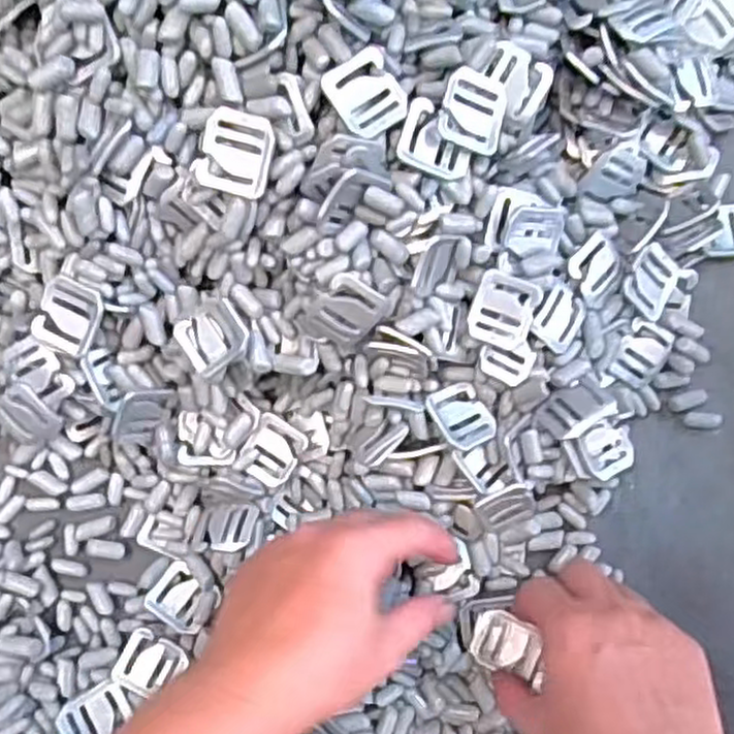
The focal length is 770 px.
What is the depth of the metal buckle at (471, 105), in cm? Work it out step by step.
Endpoints: (482, 73), (463, 148)
Physical size ≈ 3.5 cm
Size in pixels = √((482 − 463)² + (148 − 73)²) = 77 px
Distance from the camera = focal length × physical size / size in pixels = 770 × 3.5 / 77 = 35.0 cm
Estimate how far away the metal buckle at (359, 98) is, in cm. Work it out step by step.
Endpoints: (345, 61), (388, 129)
Physical size ≈ 3.6 cm
Size in pixels = √((388 − 345)² + (129 − 61)²) = 80 px
Distance from the camera = focal length × physical size / size in pixels = 770 × 3.6 / 80 = 34.6 cm
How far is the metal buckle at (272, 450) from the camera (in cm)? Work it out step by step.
Endpoints: (288, 423), (258, 481)
Physical size ≈ 3.6 cm
Size in pixels = √((288 − 258)² + (481 − 423)²) = 65 px
Distance from the camera = focal length × physical size / size in pixels = 770 × 3.6 / 65 = 42.6 cm
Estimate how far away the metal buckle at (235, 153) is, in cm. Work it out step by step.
Endpoints: (248, 113), (225, 193)
Physical size ≈ 3.7 cm
Size in pixels = √((248 − 225)² + (193 − 113)²) = 83 px
Distance from the camera = focal length × physical size / size in pixels = 770 × 3.7 / 83 = 34.3 cm
